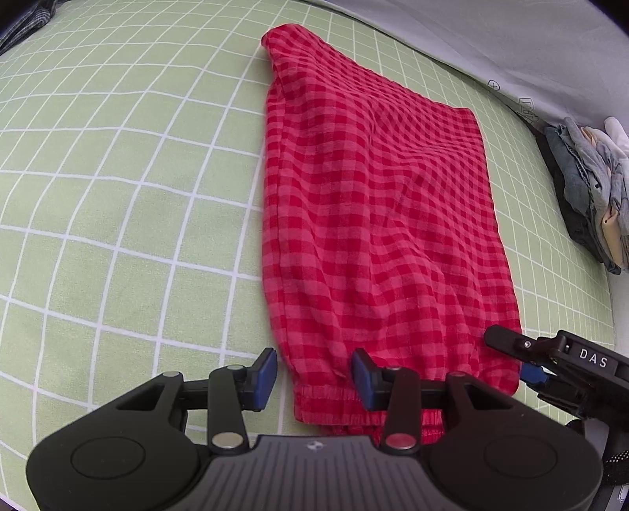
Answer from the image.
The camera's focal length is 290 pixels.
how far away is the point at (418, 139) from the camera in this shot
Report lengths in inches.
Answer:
10.3 inches.
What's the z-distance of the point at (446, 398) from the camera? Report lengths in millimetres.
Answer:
83 millimetres.
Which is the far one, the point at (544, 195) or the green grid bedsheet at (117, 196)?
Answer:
The point at (544, 195).
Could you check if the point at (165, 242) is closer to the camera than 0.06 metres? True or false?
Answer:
False.
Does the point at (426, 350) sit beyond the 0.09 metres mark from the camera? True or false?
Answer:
True.
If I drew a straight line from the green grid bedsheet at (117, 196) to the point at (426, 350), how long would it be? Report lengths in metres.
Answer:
0.218 metres.
